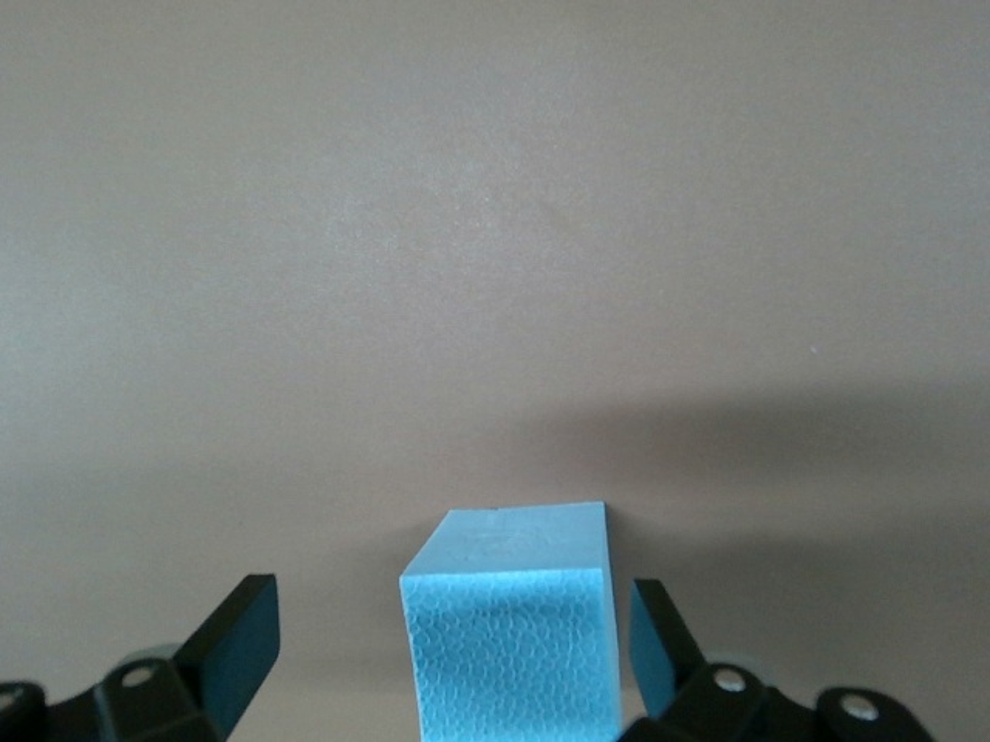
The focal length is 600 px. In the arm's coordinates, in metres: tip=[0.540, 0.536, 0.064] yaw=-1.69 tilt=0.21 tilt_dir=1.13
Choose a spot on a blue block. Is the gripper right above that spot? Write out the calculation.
Blue block: pixel (511, 626)
Going straight down, the gripper lands at: (459, 591)
Offset right in the picture: about 0.014 m
Offset up in the picture: about -0.008 m
Picture right, in the arm's axes = (cos(yaw), sin(yaw)) = (cos(-1.69), sin(-1.69)) = (-0.119, -0.993)
Picture up, in the arm's axes = (-sin(yaw), cos(yaw)) = (0.993, -0.119)
Move = offset right * picture right + offset up * picture up = 0.014 * (-0.119, -0.993) + (-0.008) * (0.993, -0.119) = (-0.010, -0.013) m
Target = tip + move = (0.540, 0.536) + (-0.010, -0.013) = (0.530, 0.523) m
Length of the move = sqrt((-0.010)^2 + (-0.013)^2) = 0.016 m
Lined up (within 0.02 m)? 0.016 < 0.02, so yes
